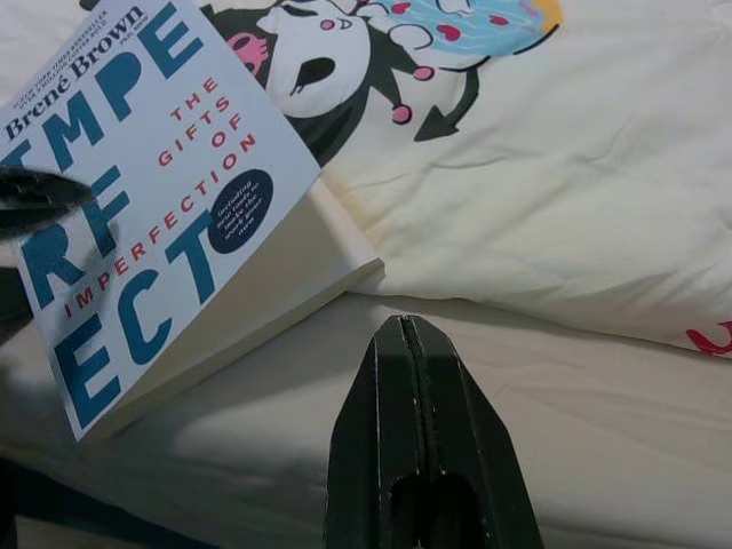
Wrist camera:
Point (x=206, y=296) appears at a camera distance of 16.9 cm.
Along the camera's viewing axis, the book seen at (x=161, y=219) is 19.4 cm out.
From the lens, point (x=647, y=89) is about 23.4 cm away.
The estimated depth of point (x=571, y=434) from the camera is 19.1 cm.
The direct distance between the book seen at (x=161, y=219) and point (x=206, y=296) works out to 4.7 cm.
